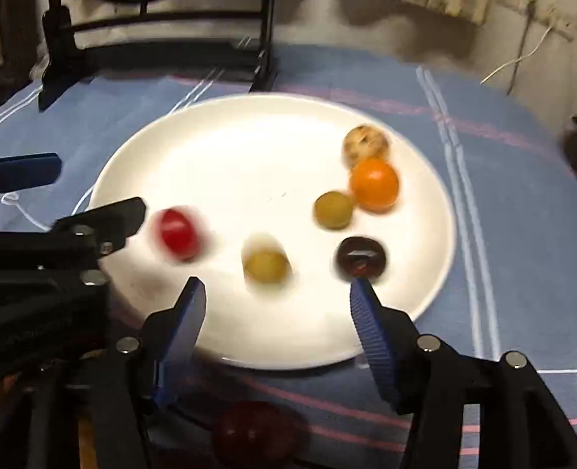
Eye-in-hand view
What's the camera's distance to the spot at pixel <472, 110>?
35cm from the camera.
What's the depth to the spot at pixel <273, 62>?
About 36cm.
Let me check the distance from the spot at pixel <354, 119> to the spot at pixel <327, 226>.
The distance is about 12cm.
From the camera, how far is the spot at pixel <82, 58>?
Its depth is about 36cm.
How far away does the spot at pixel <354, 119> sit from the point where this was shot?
28cm, roughly.
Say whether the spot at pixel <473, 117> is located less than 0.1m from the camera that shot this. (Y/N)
N
